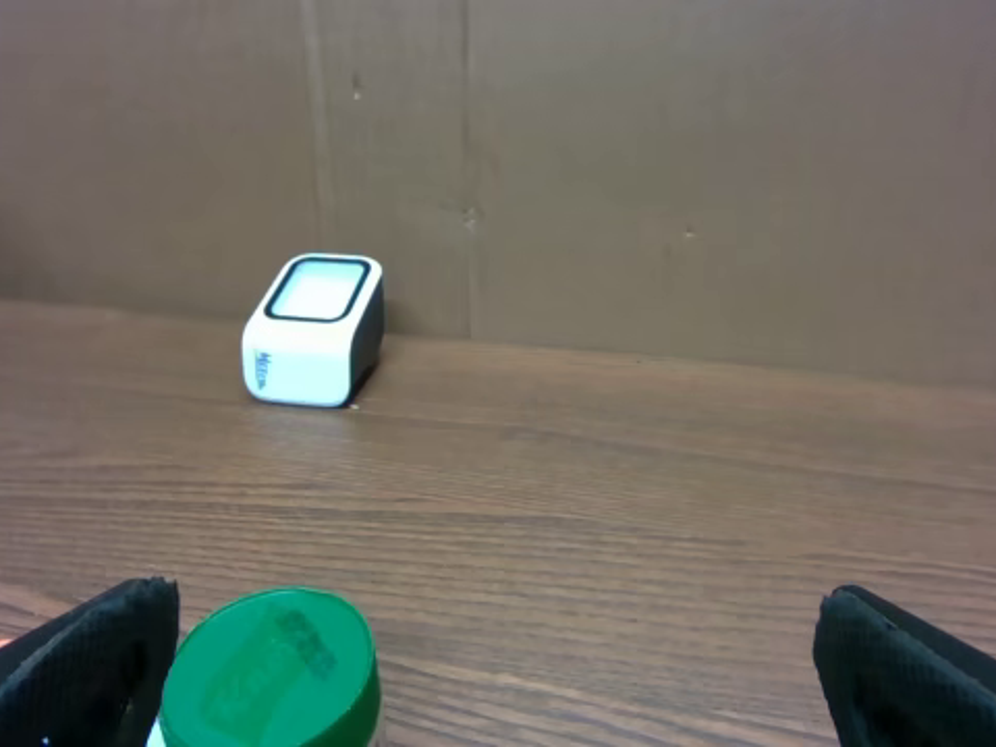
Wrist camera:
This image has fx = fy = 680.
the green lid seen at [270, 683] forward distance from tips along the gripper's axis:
0.074 m
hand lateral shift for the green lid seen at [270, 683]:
Left: 0.070 m
